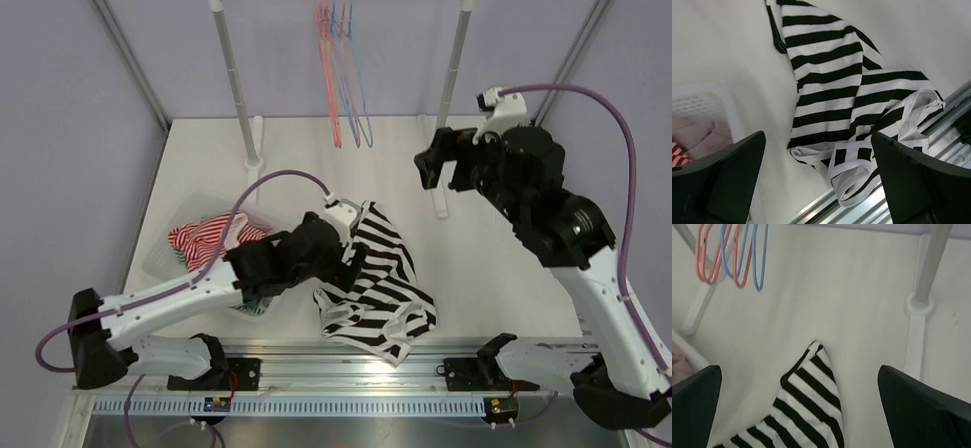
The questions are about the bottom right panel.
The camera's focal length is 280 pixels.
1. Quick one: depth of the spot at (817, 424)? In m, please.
0.496m
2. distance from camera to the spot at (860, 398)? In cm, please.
54.2cm
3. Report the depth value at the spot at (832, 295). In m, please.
0.650m
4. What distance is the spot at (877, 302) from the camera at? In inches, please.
24.7in
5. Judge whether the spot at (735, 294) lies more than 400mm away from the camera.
yes
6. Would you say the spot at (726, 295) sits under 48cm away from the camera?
no
